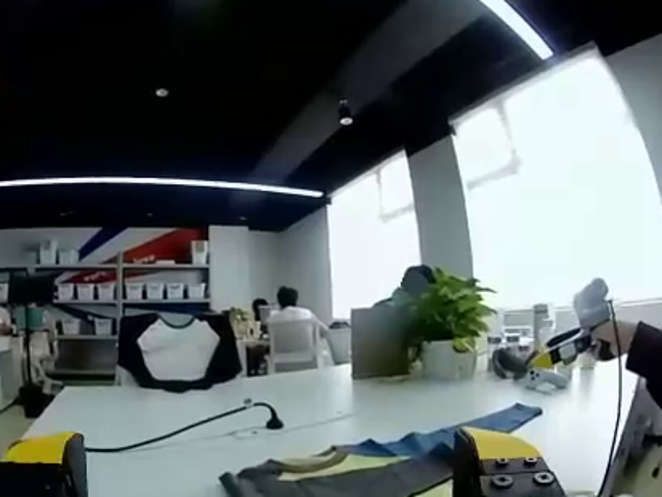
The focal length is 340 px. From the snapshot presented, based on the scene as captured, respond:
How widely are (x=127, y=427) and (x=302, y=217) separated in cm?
526.8

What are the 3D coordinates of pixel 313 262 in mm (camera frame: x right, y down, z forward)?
(-276, 212, 5287)

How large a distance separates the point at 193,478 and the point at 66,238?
5.61 meters

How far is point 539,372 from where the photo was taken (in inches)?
29.87

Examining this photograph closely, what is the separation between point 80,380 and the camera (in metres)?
3.54

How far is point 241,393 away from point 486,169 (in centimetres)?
272.1

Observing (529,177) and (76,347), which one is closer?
(529,177)

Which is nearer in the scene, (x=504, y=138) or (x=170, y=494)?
(x=170, y=494)

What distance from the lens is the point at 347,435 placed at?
58.3 cm

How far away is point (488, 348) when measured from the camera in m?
1.08

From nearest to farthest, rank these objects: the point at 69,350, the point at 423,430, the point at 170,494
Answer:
1. the point at 170,494
2. the point at 423,430
3. the point at 69,350

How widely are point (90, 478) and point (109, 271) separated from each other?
5123 mm

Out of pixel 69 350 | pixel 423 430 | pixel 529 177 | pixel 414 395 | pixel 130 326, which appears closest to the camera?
pixel 423 430

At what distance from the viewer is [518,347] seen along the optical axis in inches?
40.38

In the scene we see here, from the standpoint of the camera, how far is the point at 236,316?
3236mm

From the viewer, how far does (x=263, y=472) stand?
1.333 ft

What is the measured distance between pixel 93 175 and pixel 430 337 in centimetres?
426.1

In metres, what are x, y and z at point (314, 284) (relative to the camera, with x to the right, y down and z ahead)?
(-0.244, 0.551, 5.156)

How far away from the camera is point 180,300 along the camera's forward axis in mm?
4766

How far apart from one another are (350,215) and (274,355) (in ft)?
7.62

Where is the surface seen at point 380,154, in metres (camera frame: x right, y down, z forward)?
(0.609, -1.109, 3.872)

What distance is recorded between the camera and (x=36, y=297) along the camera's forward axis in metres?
2.57

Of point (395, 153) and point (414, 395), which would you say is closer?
point (414, 395)
